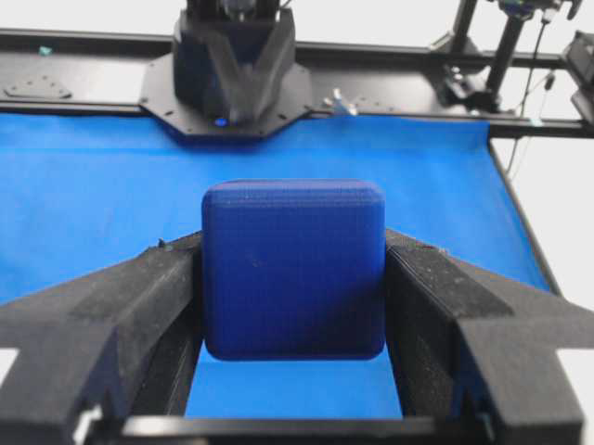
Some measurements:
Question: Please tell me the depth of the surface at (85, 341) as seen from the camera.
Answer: 9.1 cm

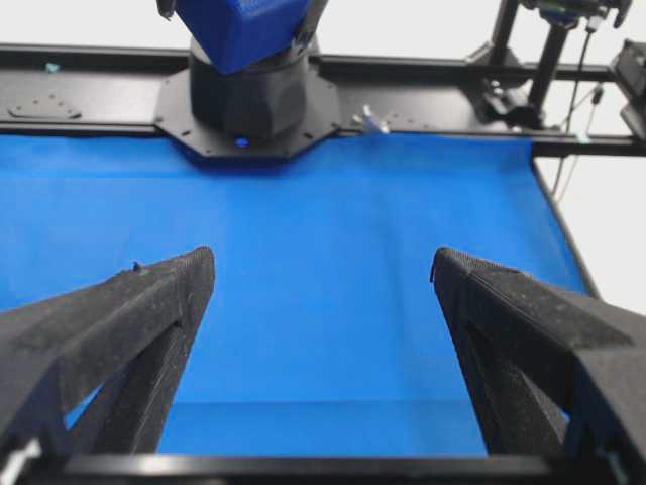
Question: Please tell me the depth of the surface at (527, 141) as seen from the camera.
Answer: 70.2 cm

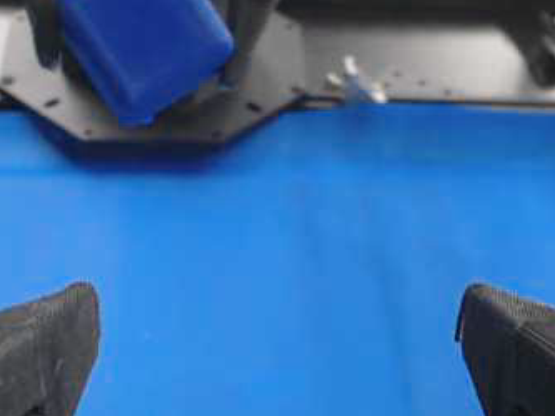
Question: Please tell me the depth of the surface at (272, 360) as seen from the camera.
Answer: 56.3 cm

